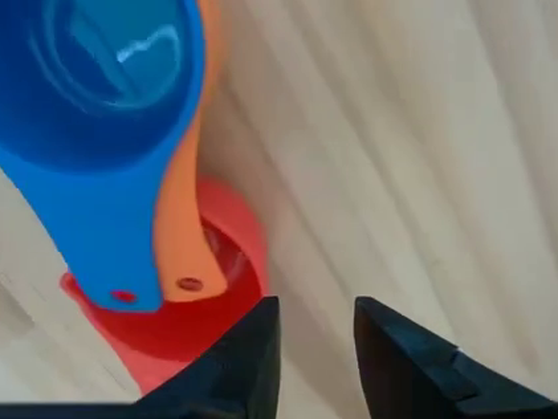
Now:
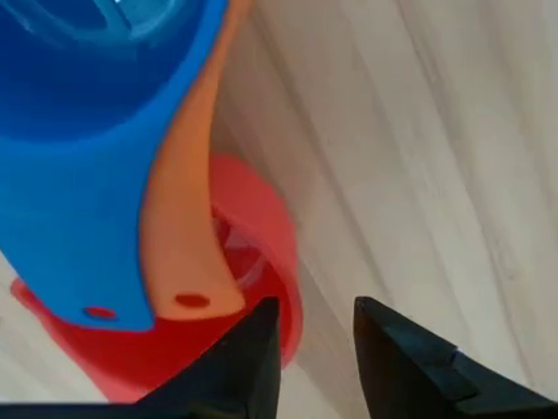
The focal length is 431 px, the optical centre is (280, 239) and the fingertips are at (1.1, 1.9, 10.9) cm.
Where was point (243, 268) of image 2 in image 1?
[227, 263]
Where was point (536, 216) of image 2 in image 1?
[445, 217]
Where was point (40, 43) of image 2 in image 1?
[78, 111]
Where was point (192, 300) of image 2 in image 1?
[190, 285]
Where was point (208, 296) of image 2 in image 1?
[202, 281]
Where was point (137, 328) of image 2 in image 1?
[150, 309]
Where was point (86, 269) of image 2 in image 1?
[119, 260]
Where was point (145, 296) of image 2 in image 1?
[157, 282]
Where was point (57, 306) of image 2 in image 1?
[93, 292]
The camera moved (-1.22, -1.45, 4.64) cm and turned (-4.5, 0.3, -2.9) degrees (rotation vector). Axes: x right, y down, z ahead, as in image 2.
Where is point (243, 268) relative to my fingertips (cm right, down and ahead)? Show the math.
Match in image 1: (227, 263)
Lens distortion: small
With the camera's turn undone = (227, 263) rotated by (4.5, -0.3, 2.9) degrees = (224, 226)
Disparity in y = 226 - 268 = -42 px
Pixels from centre = 226 - 239 = -13 px
Depth = (focal length × move down - pixels from centre × move ahead) / disparity = (431 × (-1.45) - (-13) × 4.64) / (-42) = (-624.95 - (-60.32)) / (-42) = -564.63 / (-42) = 13.4 cm
Right of the camera = (x - centre x) × depth / focal length = (243 - 280) × 13.4 / 431 = -1.2 cm
Down from the camera = (y - centre y) × depth / focal length = (268 - 239) × 13.4 / 431 = 0.9 cm
From the fingertips = (right, down, depth) - fingertips = (-1.2, 0.9, 13.4) - (1.1, 1.9, 10.9) = (-2.3, -1.0, 2.5) cm
Between the fingers? no
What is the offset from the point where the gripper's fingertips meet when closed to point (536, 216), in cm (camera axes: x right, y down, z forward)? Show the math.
Match in image 1: (445, 217)
Lens distortion: small
With the camera's turn undone = (445, 217) rotated by (4.5, -0.3, 2.9) degrees = (445, 191)
Disparity in x = 445 - 536 = -91 px
Pixels from centre = 445 - 280 = 165 px
Depth = (focal length × move right - pixels from centre × move ahead) / disparity = (431 × (-1.22) - 165 × 4.64) / (-91) = (-525.82 - 765.6) / (-91) = -1291.42 / (-91) = 14.2 cm
Right of the camera = (x - centre x) × depth / focal length = (536 - 280) × 14.2 / 431 = 8.4 cm
Down from the camera = (y - centre y) × depth / focal length = (216 - 239) × 14.2 / 431 = -0.8 cm
From the fingertips = (right, down, depth) - fingertips = (8.4, -0.8, 14.2) - (1.1, 1.9, 10.9) = (7.3, -2.7, 3.3) cm
Between the fingers? no
